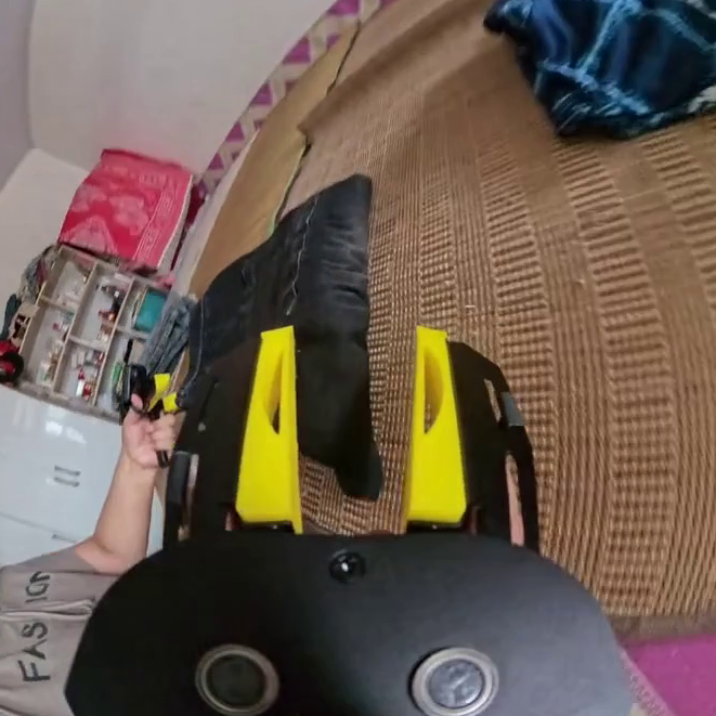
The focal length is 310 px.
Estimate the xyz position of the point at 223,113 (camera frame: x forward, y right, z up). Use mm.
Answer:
(1543, -898, 1598)

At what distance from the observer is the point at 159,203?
197.7cm

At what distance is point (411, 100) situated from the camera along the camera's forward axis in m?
0.314

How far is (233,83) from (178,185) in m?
1.026

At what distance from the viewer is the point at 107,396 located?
207.0 cm

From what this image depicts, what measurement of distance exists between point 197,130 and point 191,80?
0.421 m

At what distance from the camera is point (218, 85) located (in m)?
1.329

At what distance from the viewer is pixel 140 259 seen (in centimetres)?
195.3

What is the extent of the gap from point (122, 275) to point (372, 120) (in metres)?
2.603

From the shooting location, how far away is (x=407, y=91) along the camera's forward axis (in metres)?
0.327

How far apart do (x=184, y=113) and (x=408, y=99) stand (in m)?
2.183

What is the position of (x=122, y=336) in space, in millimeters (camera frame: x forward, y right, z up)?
(2188, -1989, 150)

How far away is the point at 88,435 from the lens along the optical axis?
1.574 metres

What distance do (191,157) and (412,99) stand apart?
96.35 inches

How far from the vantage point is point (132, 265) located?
199.5 centimetres

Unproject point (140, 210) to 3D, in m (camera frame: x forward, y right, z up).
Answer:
(1.911, -1.719, 1.123)

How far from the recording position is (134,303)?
7.343ft
